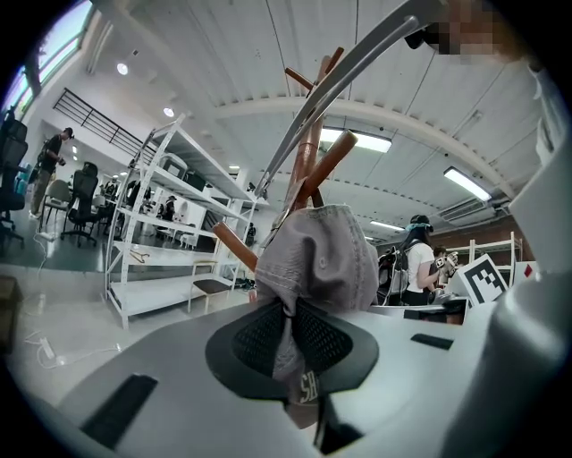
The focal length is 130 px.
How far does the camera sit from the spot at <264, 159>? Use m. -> 2.936 meters
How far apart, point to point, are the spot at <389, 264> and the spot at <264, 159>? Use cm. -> 308.4 centimeters
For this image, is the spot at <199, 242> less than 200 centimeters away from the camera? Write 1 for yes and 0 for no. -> 0
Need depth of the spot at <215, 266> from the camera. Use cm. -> 257.8 centimeters
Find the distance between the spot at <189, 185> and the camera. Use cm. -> 117.4 centimeters
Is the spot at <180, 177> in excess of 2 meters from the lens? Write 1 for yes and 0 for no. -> 0
